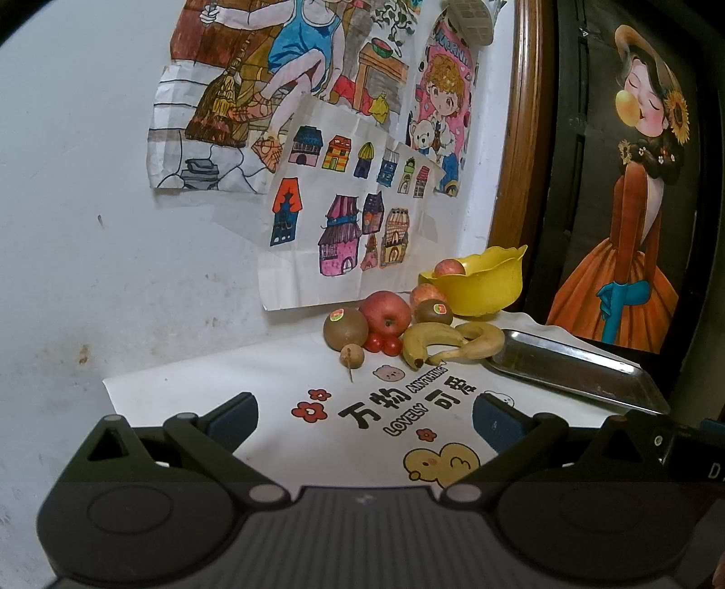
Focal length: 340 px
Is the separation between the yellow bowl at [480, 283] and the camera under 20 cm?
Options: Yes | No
No

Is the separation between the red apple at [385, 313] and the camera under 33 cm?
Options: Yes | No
No

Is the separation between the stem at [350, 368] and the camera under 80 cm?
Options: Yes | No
Yes

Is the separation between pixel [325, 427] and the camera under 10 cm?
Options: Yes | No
No

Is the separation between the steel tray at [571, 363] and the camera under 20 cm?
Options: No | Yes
No

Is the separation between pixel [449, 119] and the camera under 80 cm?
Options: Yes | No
Yes

